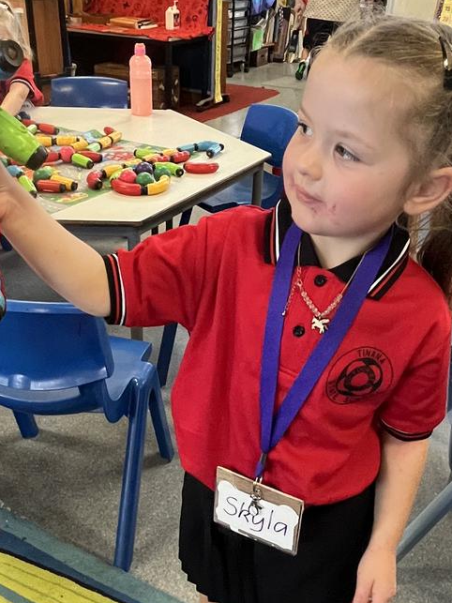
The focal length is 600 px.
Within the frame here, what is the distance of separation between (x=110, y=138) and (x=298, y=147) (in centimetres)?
148

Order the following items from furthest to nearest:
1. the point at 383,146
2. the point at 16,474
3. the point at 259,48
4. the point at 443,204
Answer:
the point at 259,48
the point at 16,474
the point at 443,204
the point at 383,146

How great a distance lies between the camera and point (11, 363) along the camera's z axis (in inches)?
44.8

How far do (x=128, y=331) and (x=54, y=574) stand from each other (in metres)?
1.03

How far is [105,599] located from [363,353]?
916 mm

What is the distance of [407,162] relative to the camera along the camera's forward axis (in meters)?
0.64

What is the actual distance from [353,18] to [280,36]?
7.94 metres

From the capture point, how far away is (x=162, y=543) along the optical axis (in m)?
1.44

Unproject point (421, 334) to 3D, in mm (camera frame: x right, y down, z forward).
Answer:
(235, 40, 738)

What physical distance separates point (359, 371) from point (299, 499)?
0.20 metres

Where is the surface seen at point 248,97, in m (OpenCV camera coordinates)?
(0.21, -1.96, 5.97)

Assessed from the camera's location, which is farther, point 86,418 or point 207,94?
point 207,94

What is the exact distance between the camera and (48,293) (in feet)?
7.93

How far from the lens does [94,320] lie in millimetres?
1069

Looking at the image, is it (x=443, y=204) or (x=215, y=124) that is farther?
(x=215, y=124)

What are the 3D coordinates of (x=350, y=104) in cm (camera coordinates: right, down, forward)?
(12, -20, 63)

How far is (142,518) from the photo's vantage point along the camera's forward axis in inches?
59.2

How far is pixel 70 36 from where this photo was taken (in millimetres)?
5487

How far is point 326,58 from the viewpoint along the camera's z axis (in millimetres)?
671

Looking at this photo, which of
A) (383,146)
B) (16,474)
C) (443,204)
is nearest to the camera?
(383,146)

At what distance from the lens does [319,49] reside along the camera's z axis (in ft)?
2.41

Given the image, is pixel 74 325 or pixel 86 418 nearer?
pixel 74 325

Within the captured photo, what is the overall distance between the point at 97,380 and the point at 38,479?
597 millimetres
